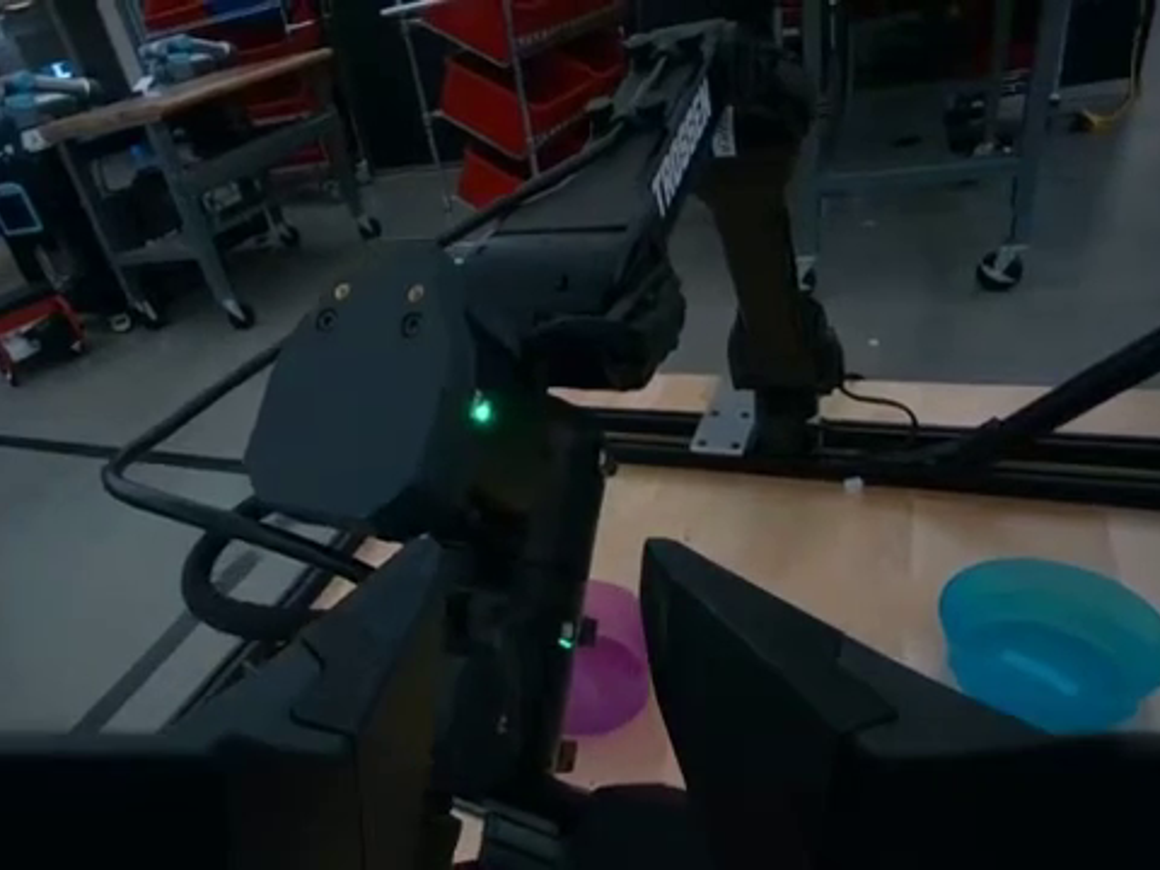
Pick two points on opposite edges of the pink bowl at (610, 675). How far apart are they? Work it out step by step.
True size ≈ 10.2 cm
Edges: (603, 733), (623, 589)
Size in the image = √((623 - 603)² + (733 - 589)²) = 145 px
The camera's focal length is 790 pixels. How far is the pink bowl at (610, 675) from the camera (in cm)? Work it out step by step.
Distance from the camera = focal length × true size / size in the image = 790 × 10.2 / 145 = 55.6 cm
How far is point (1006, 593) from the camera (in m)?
0.527
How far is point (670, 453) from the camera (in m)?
0.768
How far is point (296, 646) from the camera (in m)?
0.073
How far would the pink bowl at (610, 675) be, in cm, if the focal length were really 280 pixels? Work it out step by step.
Distance from the camera = focal length × true size / size in the image = 280 × 10.2 / 145 = 19.7 cm
